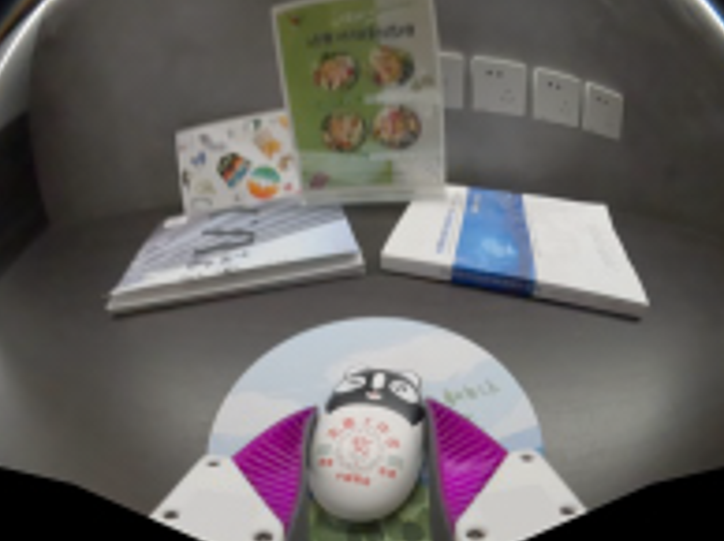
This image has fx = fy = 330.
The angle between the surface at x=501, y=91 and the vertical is 1 deg.
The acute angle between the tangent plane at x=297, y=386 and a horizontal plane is 0 deg.
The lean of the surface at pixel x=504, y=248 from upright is 88 deg.
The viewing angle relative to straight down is 56 deg.
